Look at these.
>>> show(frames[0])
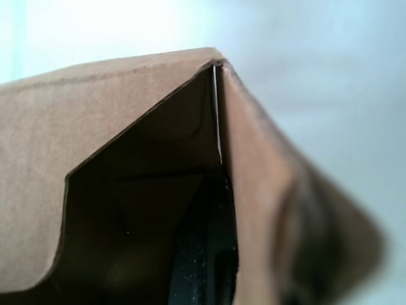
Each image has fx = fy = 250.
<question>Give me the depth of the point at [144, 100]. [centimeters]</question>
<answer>5.1 centimetres</answer>
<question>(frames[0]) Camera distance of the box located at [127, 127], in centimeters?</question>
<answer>4.9 centimetres</answer>
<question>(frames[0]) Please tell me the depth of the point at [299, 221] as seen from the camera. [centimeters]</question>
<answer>6.8 centimetres</answer>
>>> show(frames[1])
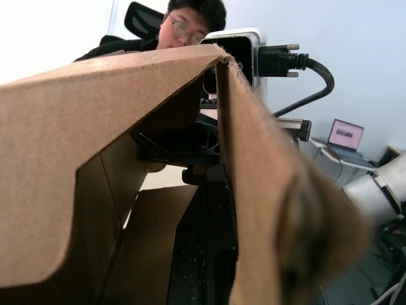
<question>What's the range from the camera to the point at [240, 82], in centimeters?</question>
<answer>6.4 centimetres</answer>
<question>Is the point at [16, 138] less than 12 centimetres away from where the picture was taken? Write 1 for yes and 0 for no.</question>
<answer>1</answer>
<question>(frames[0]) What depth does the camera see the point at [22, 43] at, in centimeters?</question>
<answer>24.1 centimetres</answer>
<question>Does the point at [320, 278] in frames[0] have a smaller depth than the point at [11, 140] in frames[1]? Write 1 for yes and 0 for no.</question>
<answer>0</answer>
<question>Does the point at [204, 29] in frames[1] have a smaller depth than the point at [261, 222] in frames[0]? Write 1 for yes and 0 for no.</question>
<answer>0</answer>
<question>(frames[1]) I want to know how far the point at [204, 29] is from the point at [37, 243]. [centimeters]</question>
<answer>89.4 centimetres</answer>
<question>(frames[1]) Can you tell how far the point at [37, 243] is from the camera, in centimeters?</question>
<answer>6.6 centimetres</answer>
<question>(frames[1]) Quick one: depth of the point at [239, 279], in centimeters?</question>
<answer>6.0 centimetres</answer>
